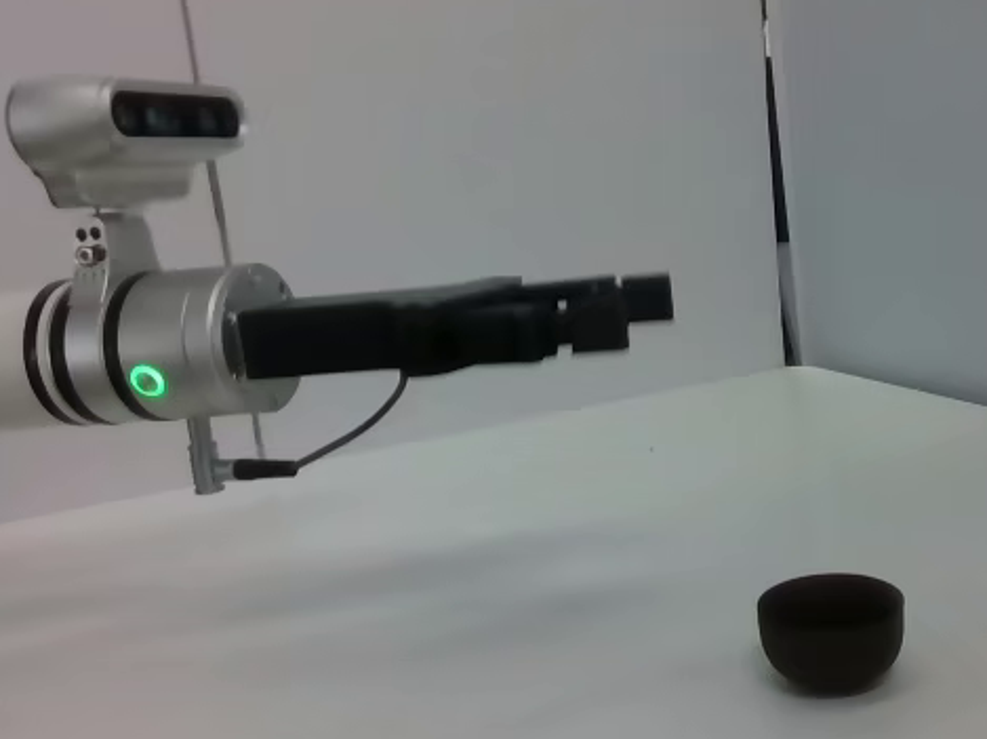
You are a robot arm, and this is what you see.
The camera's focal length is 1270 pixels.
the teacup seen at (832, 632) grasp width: 4.8 cm
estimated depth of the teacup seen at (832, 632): 42.7 cm
